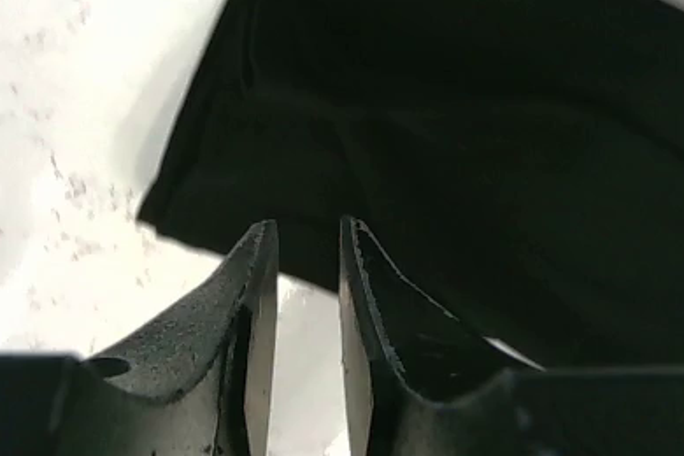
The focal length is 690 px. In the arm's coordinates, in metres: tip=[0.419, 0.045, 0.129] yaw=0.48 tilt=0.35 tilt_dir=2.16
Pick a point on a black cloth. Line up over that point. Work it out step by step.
Black cloth: at (605, 176)
Going straight down, the gripper lands at: (321, 45)
Offset right in the image ≈ 0.114 m
Offset up in the image ≈ -0.057 m
Image right, in the arm's axes = (cos(yaw), sin(yaw)) = (cos(0.48), sin(0.48)) = (0.887, 0.462)
Image up, in the arm's axes = (-sin(yaw), cos(yaw)) = (-0.462, 0.887)
Move = offset right * image right + offset up * image up = 0.114 * (0.887, 0.462) + (-0.057) * (-0.462, 0.887) = (0.127, 0.002) m
Goal = tip + move = (0.419, 0.045) + (0.127, 0.002) = (0.546, 0.047) m
Distance to move = sqrt(0.127^2 + 0.002^2) = 0.127 m
Lined up before the move (within 0.02 m)? 0.127 >= 0.02, so no
